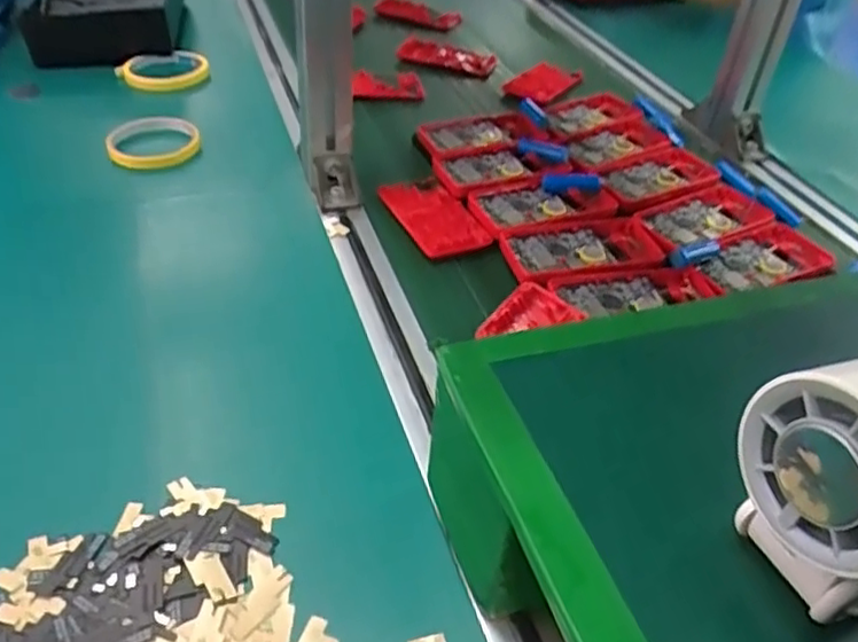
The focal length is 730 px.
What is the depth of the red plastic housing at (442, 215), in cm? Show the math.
Edges: (377, 189), (493, 241)
True span ~ 11.2 cm
Span in the image = sqrt((493 - 377)**2 + (241 - 189)**2) = 127 px
Distance from the camera = focal length * true span / span in the image = 730 * 11.2 / 127 = 64.4 cm
